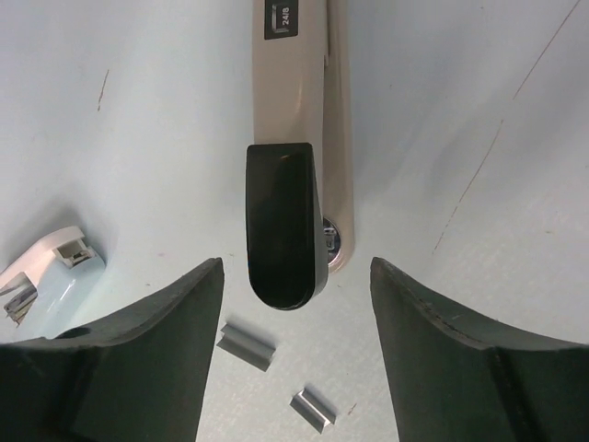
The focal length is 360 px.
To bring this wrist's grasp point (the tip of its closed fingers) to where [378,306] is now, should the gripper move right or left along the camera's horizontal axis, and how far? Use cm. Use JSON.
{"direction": "right", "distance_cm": 3.0}

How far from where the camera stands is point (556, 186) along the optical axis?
15.4cm

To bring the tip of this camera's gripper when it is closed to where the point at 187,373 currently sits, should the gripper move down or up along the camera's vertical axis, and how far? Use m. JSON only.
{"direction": "down", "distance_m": 0.025}

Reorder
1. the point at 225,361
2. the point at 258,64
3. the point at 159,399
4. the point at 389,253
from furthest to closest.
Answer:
the point at 225,361, the point at 389,253, the point at 258,64, the point at 159,399

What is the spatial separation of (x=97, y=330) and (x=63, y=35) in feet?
0.71

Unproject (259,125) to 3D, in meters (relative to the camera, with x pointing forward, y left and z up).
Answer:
(0.133, 0.014, 0.036)

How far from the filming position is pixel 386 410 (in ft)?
0.69

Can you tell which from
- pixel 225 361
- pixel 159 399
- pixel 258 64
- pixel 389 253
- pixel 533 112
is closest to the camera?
pixel 159 399

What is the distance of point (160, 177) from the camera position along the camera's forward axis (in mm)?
216

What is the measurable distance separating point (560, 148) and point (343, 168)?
0.302 ft

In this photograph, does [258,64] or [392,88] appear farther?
[392,88]

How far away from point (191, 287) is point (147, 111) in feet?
0.47

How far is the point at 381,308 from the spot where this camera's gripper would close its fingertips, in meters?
0.04

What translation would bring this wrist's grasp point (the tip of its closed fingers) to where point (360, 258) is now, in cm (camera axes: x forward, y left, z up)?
(4.1, -3.4, -0.1)

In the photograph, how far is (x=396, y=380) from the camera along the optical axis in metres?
0.11

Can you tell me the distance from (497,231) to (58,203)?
0.27 meters

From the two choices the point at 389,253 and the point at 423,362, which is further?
the point at 389,253

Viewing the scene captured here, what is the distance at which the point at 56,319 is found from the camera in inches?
10.04

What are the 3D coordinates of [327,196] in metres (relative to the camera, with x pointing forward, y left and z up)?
(0.174, -0.014, 0.013)

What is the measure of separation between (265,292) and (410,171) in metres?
0.09

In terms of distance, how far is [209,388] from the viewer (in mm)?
249

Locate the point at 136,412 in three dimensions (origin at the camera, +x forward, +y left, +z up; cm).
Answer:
(7.1, 3.2, -3.8)

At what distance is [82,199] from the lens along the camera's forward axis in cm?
24.0

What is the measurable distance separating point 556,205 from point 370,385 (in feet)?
0.44

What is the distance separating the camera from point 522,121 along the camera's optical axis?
15.2 centimetres

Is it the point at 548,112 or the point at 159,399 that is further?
the point at 548,112

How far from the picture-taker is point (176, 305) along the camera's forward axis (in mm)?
92
